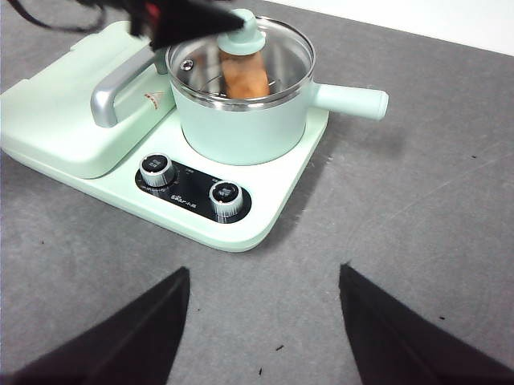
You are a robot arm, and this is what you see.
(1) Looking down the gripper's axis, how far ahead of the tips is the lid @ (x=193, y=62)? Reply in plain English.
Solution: The fingertips would draw even with the lid @ (x=193, y=62) after a forward move of 33.0 centimeters.
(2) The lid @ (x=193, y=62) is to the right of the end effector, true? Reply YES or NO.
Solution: NO
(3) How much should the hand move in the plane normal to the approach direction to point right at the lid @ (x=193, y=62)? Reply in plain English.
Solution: In the end effector's frame, pointing the fingers straight at the lid @ (x=193, y=62) calls for a shift of 7.8 centimeters left and 6.0 centimeters up.
